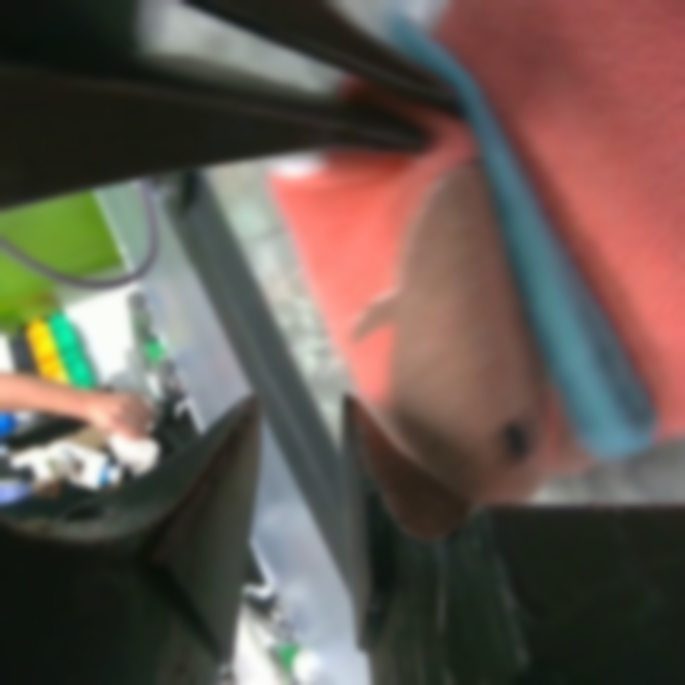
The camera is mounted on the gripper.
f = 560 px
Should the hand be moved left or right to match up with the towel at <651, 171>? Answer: Right.
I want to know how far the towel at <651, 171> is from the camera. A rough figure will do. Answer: About 0.11 meters.
